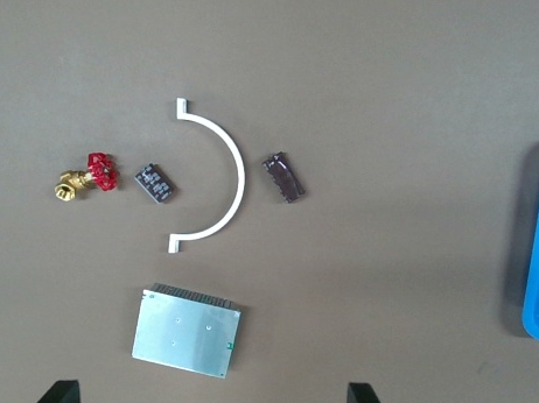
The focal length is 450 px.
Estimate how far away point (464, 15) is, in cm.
54.8
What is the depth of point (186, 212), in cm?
60.7
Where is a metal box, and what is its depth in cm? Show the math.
Position in the image: (187, 327)
Opposite edges: (139, 318), (233, 341)
Size in pixels = √((233 - 139)² + (341 - 318)²) = 97 px
Actual size ≈ 12.8 cm
Distance from the camera = focal length · actual size / size in pixels = 450 · 12.8 / 97 = 59.4 cm
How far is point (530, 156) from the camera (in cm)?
57.5
